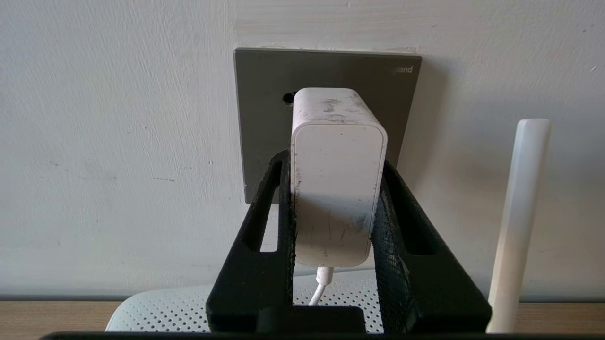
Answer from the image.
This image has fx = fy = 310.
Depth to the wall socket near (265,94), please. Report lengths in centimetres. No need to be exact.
Roughly 15 cm.
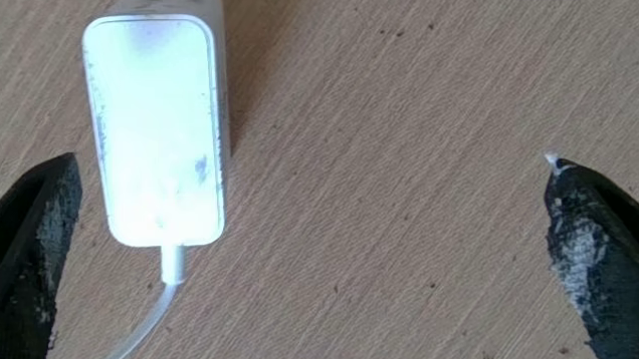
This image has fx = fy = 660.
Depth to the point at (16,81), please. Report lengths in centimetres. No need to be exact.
Roughly 21 cm.
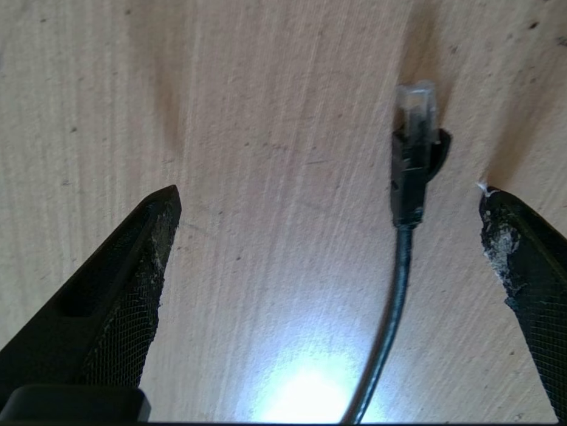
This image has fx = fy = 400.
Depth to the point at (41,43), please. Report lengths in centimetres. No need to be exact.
Roughly 12 cm.
